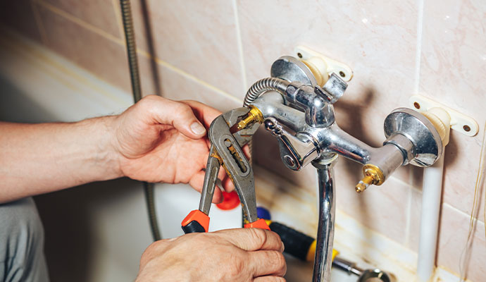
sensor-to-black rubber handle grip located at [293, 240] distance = 1.048 m
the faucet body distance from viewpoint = 0.787 m
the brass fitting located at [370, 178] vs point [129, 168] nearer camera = The brass fitting located at [370, 178]
